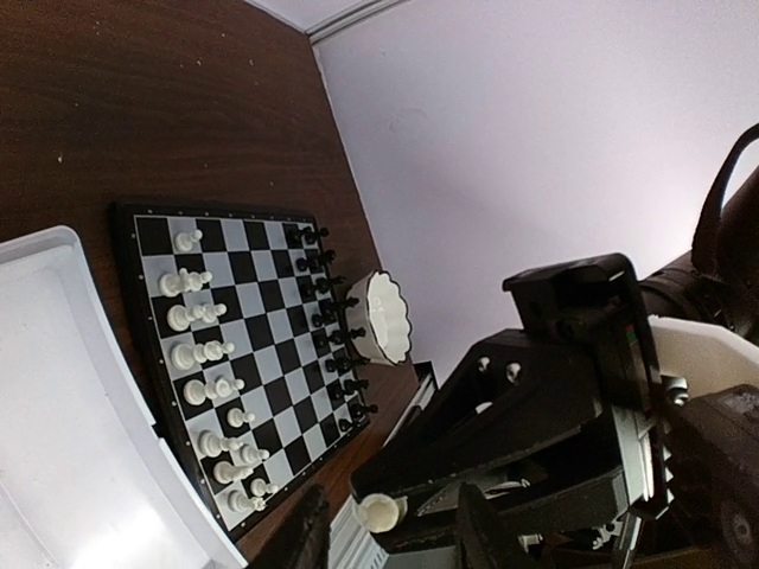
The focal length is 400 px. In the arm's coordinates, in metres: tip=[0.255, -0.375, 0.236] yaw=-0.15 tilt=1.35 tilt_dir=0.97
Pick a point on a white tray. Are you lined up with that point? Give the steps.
White tray: at (96, 492)
Where the gripper would land if it went straight down: (394, 502)
Error right in the picture ≈ 0.019 m, ignoring height (the point only appears left of the landing spot because of the viewpoint)
Error up in the picture ≈ -0.004 m
Picture right, in the arm's axes = (cos(yaw), sin(yaw)) = (cos(-0.15), sin(-0.15)) = (0.989, -0.149)
Picture up, in the arm's axes = (-sin(yaw), cos(yaw)) = (0.149, 0.989)
Move = error right × picture right + error up × picture up = 0.019 × (0.989, -0.149) + (-0.004) × (0.149, 0.989) = (0.018, -0.007) m
Target = tip + move = (0.255, -0.375) + (0.018, -0.007) = (0.273, -0.382) m
Length of the move = √(0.018² + (-0.007)²) = 0.019 m
Lined up (within 0.02 m)? 0.019 < 0.02, so yes
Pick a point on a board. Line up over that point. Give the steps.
Board: at (249, 249)
Where the gripper would land if it went straight down: (394, 502)
Error right in the picture ≈ 0.081 m, ignoring height (the point only appears left of the landing spot because of the viewpoint)
Error up in the picture ≈ 0.245 m
Picture right, in the arm's axes = (cos(yaw), sin(yaw)) = (cos(-0.15), sin(-0.15)) = (0.989, -0.149)
Picture up, in the arm's axes = (-sin(yaw), cos(yaw)) = (0.149, 0.989)
Move = error right × picture right + error up × picture up = 0.081 × (0.989, -0.149) + 0.245 × (0.149, 0.989) = (0.117, 0.230) m
Target = tip + move = (0.255, -0.375) + (0.117, 0.230) = (0.372, -0.145) m
Length of the move = √(0.117² + 0.230²) = 0.258 m
Lined up to begin with (within 0.02 m)? 0.258 ≥ 0.02, so no
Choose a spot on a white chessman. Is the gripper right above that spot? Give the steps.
White chessman: at (211, 445)
Where the gripper would land if it went straight down: (394, 502)
Error right in the picture ≈ 0.096 m, ignoring height (the point only appears left of the landing spot because of the viewpoint)
Error up in the picture ≈ 0.057 m
Picture right, in the arm's axes = (cos(yaw), sin(yaw)) = (cos(-0.15), sin(-0.15)) = (0.989, -0.149)
Picture up, in the arm's axes = (-sin(yaw), cos(yaw)) = (0.149, 0.989)
Move = error right × picture right + error up × picture up = 0.096 × (0.989, -0.149) + 0.057 × (0.149, 0.989) = (0.103, 0.042) m
Target = tip + move = (0.255, -0.375) + (0.103, 0.042) = (0.358, -0.333) m
Length of the move = √(0.103² + 0.042²) = 0.111 m
Lined up (within 0.02 m)? 0.111 ≥ 0.02, so no
